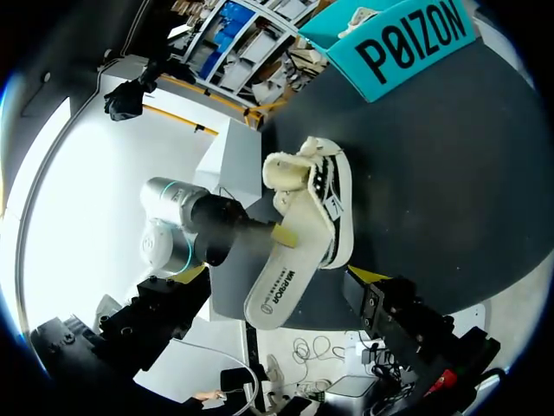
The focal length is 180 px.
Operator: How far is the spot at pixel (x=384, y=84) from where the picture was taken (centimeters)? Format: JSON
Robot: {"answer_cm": 25.9}
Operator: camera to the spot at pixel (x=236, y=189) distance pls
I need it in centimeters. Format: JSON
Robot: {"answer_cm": 50.2}
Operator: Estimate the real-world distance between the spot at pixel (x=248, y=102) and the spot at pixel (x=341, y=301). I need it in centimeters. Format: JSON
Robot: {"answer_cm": 258.8}
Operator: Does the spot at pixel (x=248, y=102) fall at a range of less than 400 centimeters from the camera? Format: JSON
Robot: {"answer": true}
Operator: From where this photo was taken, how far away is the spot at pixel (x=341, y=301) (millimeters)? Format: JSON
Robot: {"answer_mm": 269}
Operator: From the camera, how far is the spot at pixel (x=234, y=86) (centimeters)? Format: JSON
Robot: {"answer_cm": 199.2}
